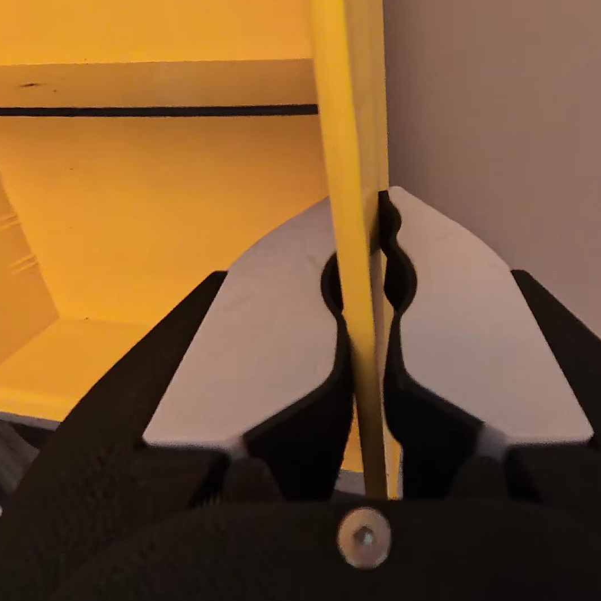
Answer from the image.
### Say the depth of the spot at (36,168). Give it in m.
Approximately 0.214 m.

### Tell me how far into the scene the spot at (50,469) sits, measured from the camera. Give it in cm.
Looks like 7.2 cm.

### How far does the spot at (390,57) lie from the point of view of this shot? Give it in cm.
Around 15.7 cm.

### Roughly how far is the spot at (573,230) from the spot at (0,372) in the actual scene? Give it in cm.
About 26.5 cm apart.

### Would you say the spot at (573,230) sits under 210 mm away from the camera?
yes

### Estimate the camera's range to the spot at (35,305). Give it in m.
0.254 m or so.

